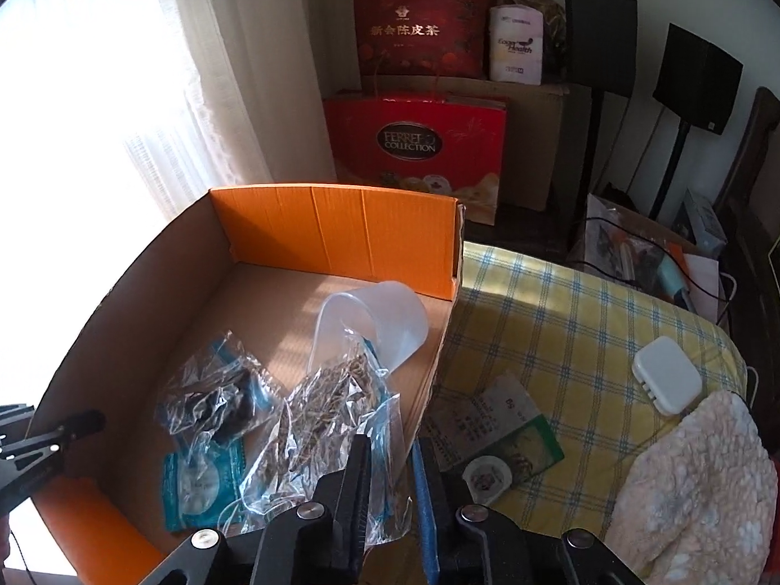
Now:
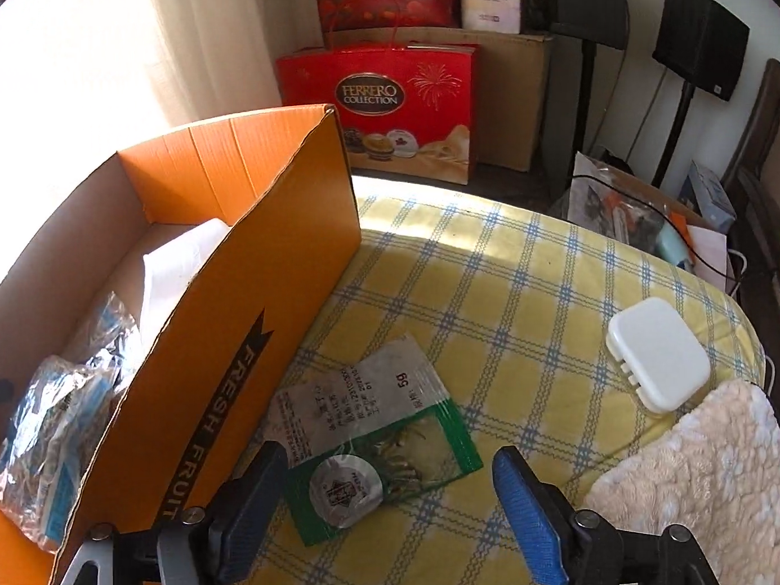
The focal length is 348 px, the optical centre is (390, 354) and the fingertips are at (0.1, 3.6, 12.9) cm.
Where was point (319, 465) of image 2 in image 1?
[467, 465]
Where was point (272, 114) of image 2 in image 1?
[405, 195]
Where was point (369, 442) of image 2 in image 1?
[498, 446]
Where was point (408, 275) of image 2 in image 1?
[496, 325]
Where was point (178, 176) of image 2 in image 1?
[286, 227]
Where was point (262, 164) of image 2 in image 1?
[385, 233]
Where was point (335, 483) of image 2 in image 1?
[480, 476]
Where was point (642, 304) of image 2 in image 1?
[655, 342]
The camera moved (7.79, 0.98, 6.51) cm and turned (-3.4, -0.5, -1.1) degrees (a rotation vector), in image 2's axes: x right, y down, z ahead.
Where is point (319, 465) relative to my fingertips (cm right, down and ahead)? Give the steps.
Same point in image 1: (467, 465)
Lens distortion: small
With the camera's turn undone = (467, 465) rotated by (3.4, 0.5, 1.1) degrees = (467, 444)
Disparity in x = 467 - 319 = 148 px
Pixels from centre = 467 - 390 = 77 px
Depth = (focal length * move right - pixels from centre * move ahead) / disparity = (348 * 7.79 - 77 * 6.51) / 148 = (2710.92 - 501.27) / 148 = 2209.65 / 148 = 14.9 cm
Right of the camera: about -3.2 cm
Down from the camera: about 5.0 cm
Offset = (right, down, depth) - fingertips = (-3.2, 5.0, 14.9) - (0.1, 3.6, 12.9) = (-3.3, 1.4, 2.0) cm
Would the fingertips close on that exact spot? no
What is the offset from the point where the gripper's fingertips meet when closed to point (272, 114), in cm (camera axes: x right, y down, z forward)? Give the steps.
Same point in image 1: (405, 195)
Lens distortion: too large to triangulate
Estimated depth: about 14.5 cm
Right of the camera: about -6.3 cm
Down from the camera: about -12.8 cm
Offset = (right, down, depth) - fingertips = (-6.3, -12.8, 14.5) - (0.1, 3.6, 12.9) = (-6.4, -16.4, 1.6) cm
Would the fingertips close on that exact spot? no
